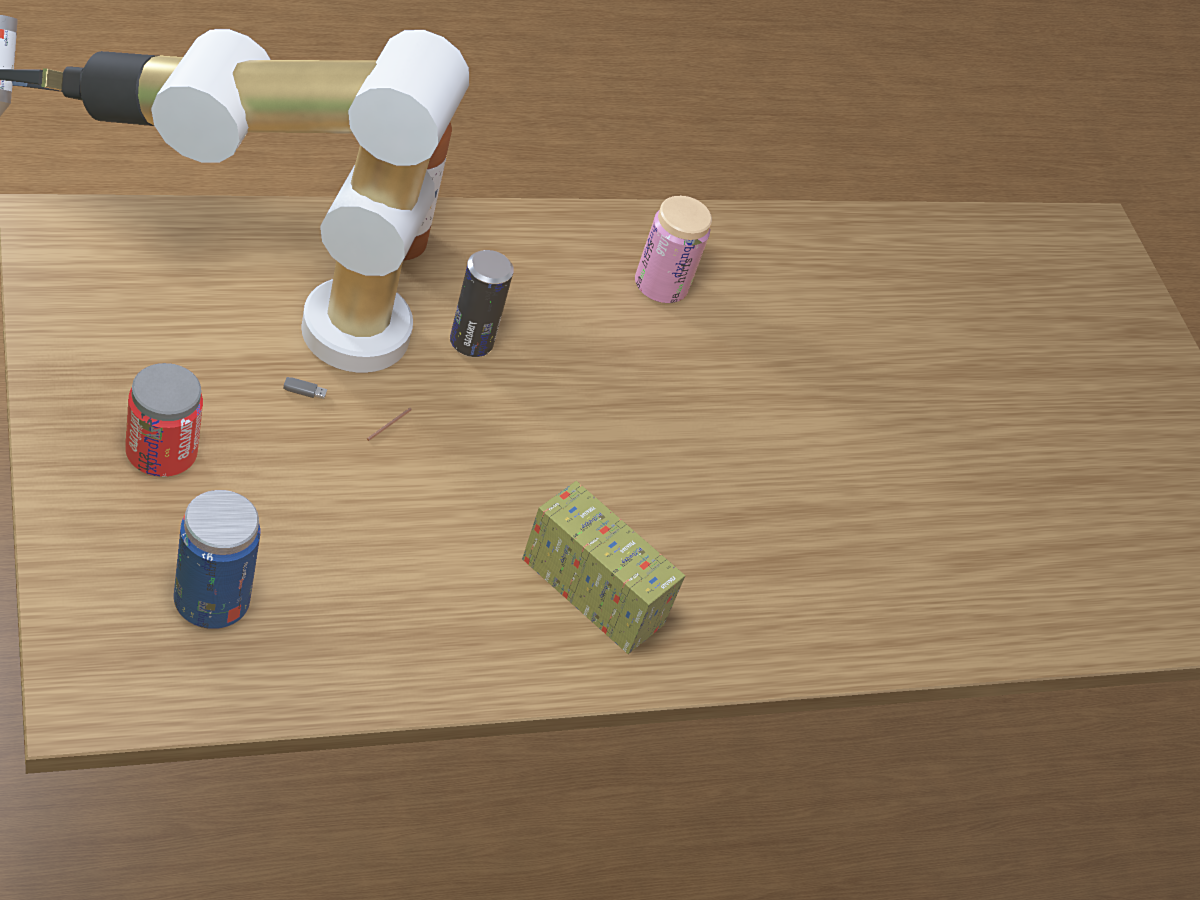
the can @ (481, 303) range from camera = 2.22 metres.
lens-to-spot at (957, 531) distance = 2.29 metres.
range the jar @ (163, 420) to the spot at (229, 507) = 0.17 metres.
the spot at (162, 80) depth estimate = 2.02 metres.
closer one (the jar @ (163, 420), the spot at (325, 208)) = The jar @ (163, 420).
